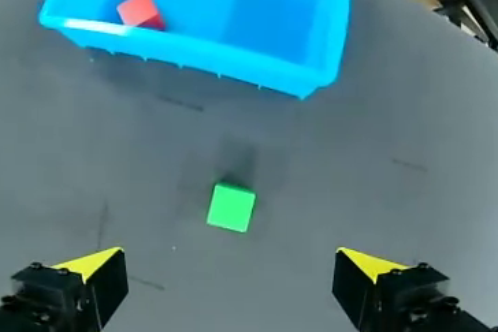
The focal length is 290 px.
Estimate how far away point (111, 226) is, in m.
0.229
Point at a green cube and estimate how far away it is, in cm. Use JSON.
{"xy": [233, 206], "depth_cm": 20.5}
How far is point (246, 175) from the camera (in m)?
0.235
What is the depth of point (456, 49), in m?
0.247
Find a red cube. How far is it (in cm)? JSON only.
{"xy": [140, 8], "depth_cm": 20.6}
